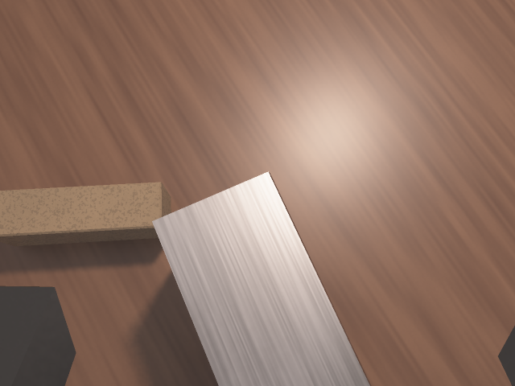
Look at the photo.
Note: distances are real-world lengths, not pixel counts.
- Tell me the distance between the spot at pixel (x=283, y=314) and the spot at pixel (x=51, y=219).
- 11 cm
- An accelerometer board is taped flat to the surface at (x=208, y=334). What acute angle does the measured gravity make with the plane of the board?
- 90°
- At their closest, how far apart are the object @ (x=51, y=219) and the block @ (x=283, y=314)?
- 1 cm
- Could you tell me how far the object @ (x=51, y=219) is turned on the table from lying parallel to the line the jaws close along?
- 4°
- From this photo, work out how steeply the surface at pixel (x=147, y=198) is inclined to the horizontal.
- 0°
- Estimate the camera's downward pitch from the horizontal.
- 76°
